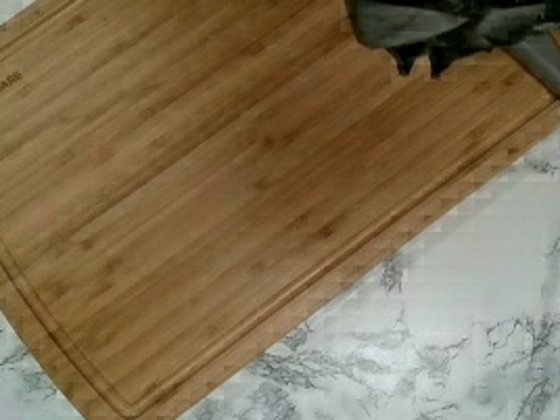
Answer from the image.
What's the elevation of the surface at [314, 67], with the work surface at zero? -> Its height is 21 millimeters.
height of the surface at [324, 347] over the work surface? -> Its height is 0 millimeters.
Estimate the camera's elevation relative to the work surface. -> It's 434 millimeters up.
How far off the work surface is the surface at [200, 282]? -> Its height is 15 millimeters.
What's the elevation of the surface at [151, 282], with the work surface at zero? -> It's 15 millimeters up.
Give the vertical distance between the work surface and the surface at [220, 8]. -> It's 17 millimeters up.
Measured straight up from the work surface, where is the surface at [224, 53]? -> Its height is 18 millimeters.
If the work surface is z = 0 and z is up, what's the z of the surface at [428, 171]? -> It's 18 millimeters up.
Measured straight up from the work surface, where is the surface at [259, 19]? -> It's 19 millimeters up.
